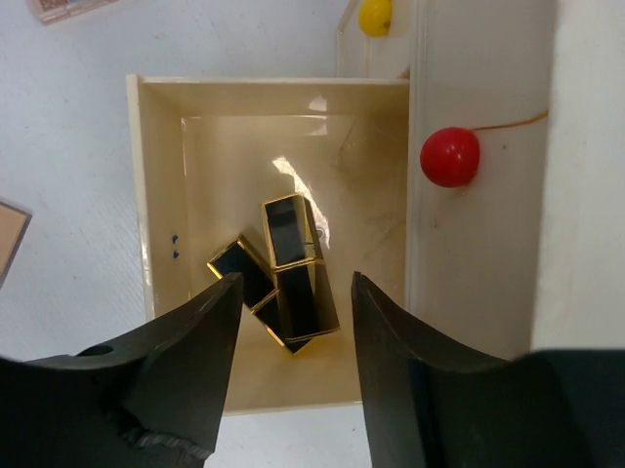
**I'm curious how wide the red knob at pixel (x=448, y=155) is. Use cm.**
1.8 cm

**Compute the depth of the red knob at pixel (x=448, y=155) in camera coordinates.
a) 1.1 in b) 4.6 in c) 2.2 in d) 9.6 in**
b

